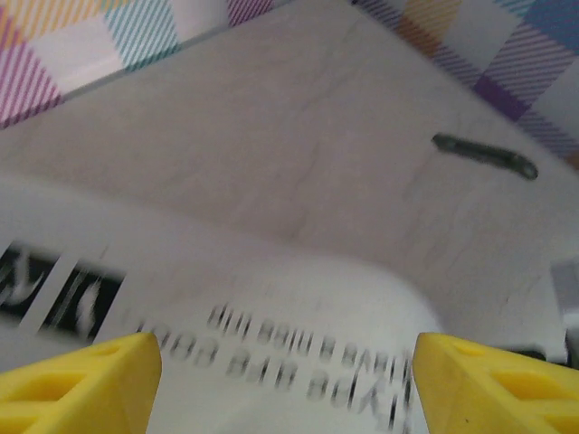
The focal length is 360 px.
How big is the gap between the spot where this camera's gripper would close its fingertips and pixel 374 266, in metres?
0.31

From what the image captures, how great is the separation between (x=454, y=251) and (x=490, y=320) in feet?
0.26

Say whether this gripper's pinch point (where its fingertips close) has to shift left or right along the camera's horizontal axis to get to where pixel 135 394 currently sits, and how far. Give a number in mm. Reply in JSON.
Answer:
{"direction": "left", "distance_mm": 34}

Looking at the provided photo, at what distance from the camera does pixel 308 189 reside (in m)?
0.42

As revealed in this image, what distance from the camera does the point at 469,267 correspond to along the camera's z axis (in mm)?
392

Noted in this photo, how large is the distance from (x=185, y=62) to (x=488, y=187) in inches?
17.29

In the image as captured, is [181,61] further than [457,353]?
Yes

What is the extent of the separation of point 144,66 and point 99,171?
0.578 feet

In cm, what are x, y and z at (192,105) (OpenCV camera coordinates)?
(-12.1, -14.8, 46.5)

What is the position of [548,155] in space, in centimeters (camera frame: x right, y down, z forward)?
(35.6, -8.5, 47.4)

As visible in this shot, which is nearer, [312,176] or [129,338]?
[129,338]

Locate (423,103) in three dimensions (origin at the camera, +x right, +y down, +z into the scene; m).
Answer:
(0.196, -0.161, 0.497)

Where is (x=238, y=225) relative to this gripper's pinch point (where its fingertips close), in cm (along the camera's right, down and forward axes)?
(-5.2, -2.7, 30.1)

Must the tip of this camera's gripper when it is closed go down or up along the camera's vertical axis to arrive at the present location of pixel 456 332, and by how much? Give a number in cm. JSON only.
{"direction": "down", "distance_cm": 8.1}

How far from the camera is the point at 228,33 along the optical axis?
53.1 cm

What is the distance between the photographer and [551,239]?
0.41 metres

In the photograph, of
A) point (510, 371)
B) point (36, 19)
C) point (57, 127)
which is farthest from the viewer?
point (57, 127)

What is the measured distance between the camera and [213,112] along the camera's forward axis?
46.2cm

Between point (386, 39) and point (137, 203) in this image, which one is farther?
point (386, 39)

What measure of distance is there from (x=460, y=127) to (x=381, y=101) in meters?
0.11

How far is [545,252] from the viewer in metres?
0.41

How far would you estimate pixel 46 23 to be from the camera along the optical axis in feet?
1.27

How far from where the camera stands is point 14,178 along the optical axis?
399 mm

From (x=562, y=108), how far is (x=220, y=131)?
18.86 inches

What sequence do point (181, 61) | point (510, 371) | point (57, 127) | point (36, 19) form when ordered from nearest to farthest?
point (510, 371) → point (36, 19) → point (57, 127) → point (181, 61)

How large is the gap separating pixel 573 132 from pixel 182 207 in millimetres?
549

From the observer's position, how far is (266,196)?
41.3cm
